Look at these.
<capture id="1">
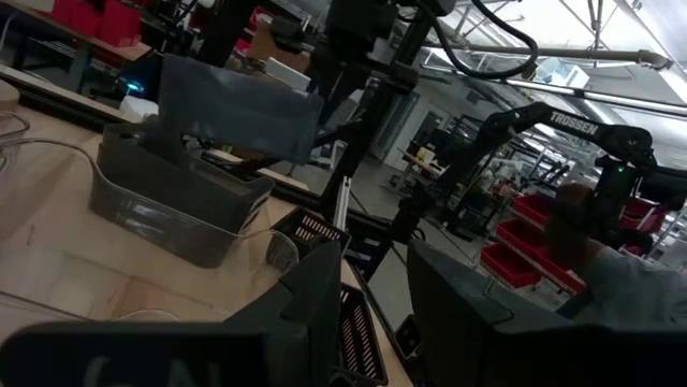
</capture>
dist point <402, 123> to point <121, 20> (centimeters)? 337.9 cm
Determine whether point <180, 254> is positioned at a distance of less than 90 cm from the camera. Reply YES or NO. YES
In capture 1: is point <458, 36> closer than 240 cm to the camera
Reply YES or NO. NO
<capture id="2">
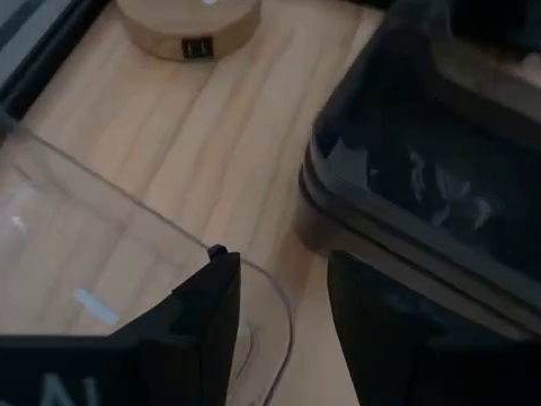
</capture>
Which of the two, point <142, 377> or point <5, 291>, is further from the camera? point <5, 291>
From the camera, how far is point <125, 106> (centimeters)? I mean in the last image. 30.1 cm
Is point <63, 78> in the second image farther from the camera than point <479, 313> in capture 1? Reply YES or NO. YES
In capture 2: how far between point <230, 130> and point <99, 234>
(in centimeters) 13.0 cm
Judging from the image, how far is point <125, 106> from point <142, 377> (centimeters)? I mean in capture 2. 30.5 cm
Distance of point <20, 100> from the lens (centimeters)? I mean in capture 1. 58.3 cm
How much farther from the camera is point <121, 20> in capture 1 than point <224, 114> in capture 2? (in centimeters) 192.4 cm
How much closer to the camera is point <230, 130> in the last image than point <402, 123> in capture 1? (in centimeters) 447.1 cm
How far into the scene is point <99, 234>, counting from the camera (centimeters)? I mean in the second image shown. 25.8 cm
